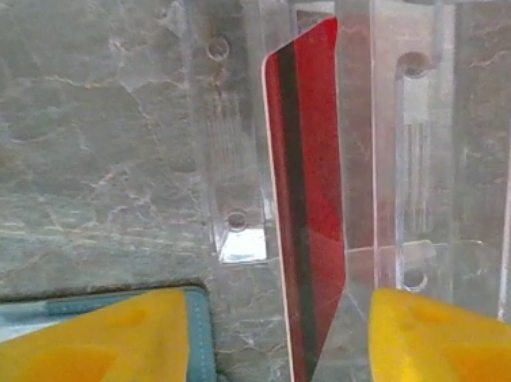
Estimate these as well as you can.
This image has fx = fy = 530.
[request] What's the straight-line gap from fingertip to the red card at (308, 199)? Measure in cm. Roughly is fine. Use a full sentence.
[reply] Distance from the claw tips to the red card at (308, 199) is estimated at 4 cm.
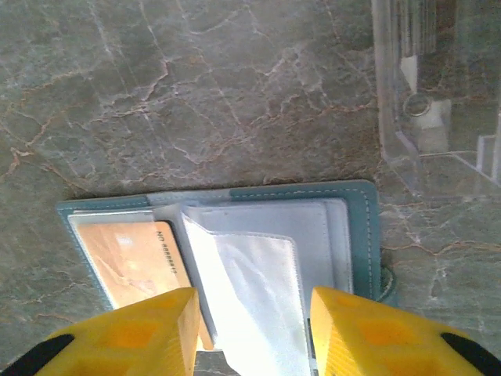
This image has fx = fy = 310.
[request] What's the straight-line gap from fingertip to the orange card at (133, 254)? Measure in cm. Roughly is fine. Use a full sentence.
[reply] Distance from the claw tips to the orange card at (133, 254) is estimated at 8 cm.
